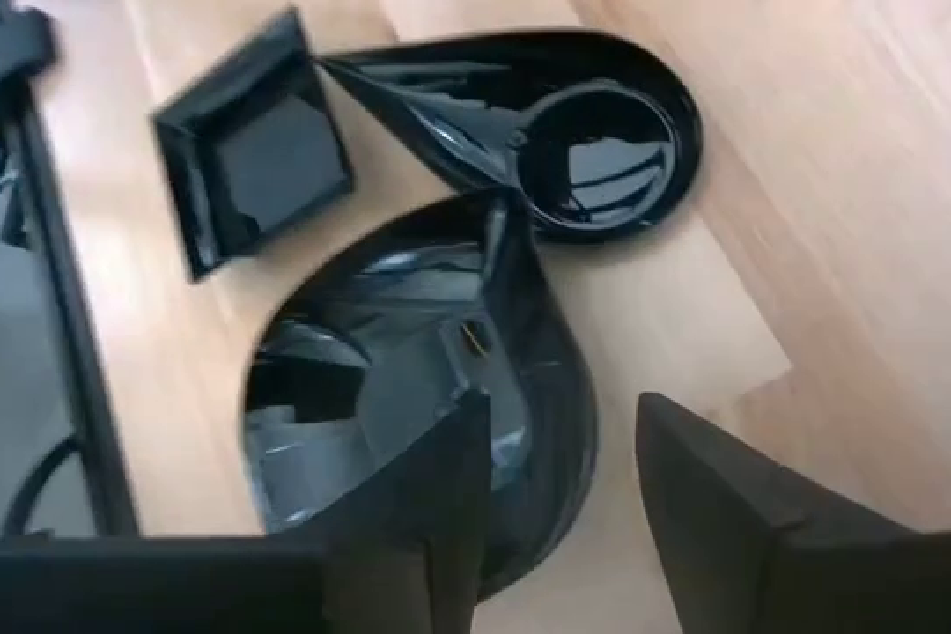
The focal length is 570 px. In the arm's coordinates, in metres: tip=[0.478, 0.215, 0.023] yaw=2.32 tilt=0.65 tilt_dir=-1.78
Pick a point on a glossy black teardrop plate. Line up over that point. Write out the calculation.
Glossy black teardrop plate: at (552, 113)
Going straight down, the gripper lands at: (576, 418)
Gap right in the picture ≈ -0.007 m
Gap up in the picture ≈ 0.070 m
Picture right, in the arm's axes = (cos(yaw), sin(yaw)) = (cos(2.32), sin(2.32)) = (-0.681, 0.732)
Picture up, in the arm's axes = (-sin(yaw), cos(yaw)) = (-0.732, -0.681)
Move = gap right × picture right + gap up × picture up = -0.007 × (-0.681, 0.732) + 0.070 × (-0.732, -0.681) = (-0.046, -0.053) m
New position = tip + move = (0.478, 0.215) + (-0.046, -0.053) = (0.432, 0.162) m
Length of the move = √((-0.046)² + (-0.053)²) = 0.070 m
Lined up before moving (within 0.02 m)? 0.070 ≥ 0.02, so no
